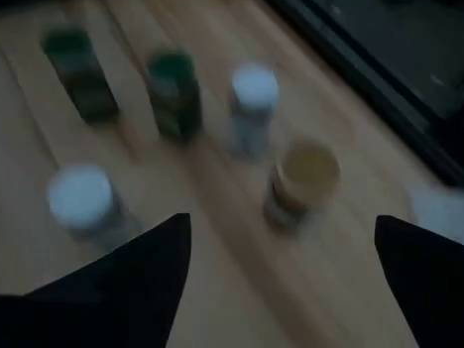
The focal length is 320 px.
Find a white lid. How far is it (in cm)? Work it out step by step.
Pixel: (80, 188)
Opposite edges: (50, 204), (112, 190)
Span in pixels = √((112 - 50)² + (204 - 190)²) = 64 px
True span ≈ 4.5 cm
Distance from the camera = focal length · true span / span in pixels = 320 · 4.5 / 64 = 22.5 cm
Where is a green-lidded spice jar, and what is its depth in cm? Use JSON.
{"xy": [67, 47], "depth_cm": 30.4}
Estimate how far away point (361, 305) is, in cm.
33.0
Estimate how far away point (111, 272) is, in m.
0.07
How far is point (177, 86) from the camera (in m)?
0.31
